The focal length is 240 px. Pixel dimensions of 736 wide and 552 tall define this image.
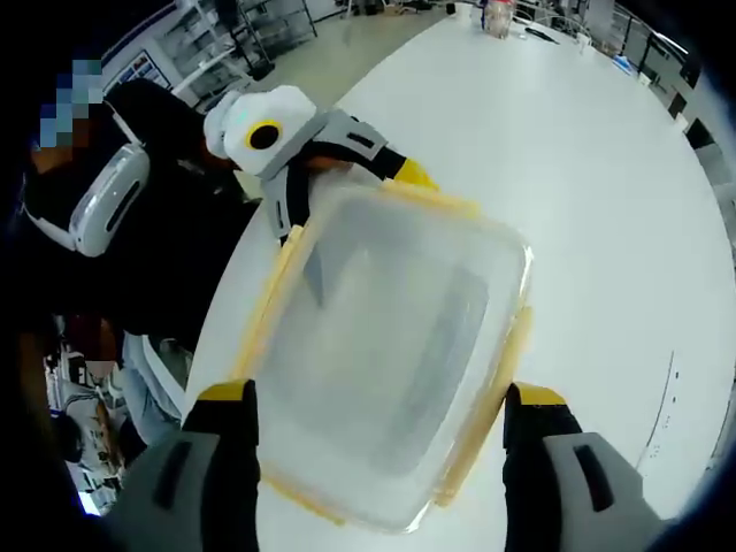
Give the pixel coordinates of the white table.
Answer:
[610, 173]

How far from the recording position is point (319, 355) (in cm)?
19.8

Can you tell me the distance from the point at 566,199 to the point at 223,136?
336mm

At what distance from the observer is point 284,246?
139mm

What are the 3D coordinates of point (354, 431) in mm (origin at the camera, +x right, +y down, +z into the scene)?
(-22, 125, 173)

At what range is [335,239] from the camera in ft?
0.749

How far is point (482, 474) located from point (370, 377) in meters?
0.133

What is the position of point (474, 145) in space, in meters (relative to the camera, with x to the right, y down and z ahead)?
(0.110, -0.161, 0.241)

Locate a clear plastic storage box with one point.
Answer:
(385, 334)

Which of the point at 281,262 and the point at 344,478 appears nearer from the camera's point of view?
the point at 281,262

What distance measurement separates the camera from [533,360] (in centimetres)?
16.7

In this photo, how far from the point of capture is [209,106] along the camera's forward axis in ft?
0.391

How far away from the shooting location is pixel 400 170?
160mm

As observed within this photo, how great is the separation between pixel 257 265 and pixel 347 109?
26.0 centimetres

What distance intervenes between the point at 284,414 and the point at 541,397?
0.664 feet

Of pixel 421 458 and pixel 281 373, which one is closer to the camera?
pixel 421 458

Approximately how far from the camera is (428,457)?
0.157 metres

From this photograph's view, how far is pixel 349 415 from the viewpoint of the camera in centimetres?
17.8

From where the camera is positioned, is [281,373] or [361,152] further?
[281,373]
